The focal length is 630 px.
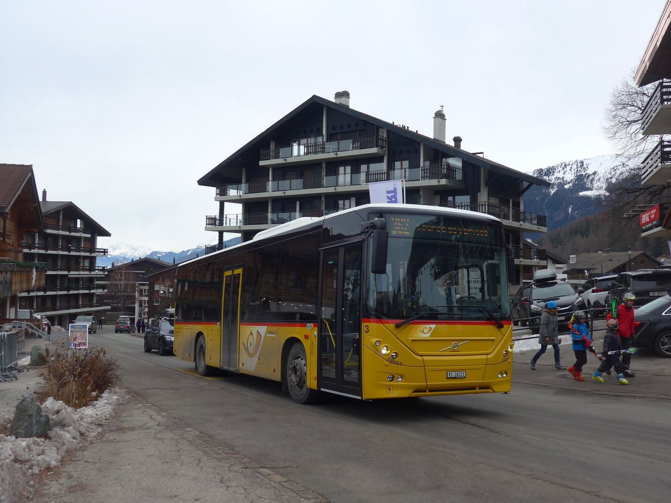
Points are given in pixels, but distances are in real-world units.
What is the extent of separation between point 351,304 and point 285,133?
1870 inches

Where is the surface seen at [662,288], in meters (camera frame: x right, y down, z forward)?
(11.50, 1.31, 22.20)

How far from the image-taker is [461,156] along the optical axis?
45.7 metres

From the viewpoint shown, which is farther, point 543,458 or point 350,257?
point 350,257

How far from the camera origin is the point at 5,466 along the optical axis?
5648 mm

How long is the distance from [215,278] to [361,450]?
31.8 ft

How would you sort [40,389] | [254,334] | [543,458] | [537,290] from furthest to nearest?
[537,290] → [254,334] → [40,389] → [543,458]

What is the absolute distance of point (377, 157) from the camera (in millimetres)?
50125

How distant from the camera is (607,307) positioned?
863 inches

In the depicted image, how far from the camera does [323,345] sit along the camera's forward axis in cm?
1011

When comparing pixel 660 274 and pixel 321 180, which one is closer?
pixel 660 274

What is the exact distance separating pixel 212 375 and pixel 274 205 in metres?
39.5

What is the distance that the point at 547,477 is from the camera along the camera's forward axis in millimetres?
6027

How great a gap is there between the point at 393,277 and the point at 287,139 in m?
47.7

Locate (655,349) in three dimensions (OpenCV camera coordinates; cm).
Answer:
(793, 243, 1566)

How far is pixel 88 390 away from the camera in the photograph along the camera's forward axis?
1019 centimetres

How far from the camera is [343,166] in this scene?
5231 centimetres

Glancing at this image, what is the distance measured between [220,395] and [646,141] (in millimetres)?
34813

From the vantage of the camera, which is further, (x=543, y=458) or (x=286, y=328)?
(x=286, y=328)

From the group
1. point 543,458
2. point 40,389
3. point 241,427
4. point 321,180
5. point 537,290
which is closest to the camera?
point 543,458

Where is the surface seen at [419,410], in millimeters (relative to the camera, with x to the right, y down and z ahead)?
(1393, 2633, 10461)

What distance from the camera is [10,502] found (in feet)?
17.4

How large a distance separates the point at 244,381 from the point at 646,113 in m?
24.5
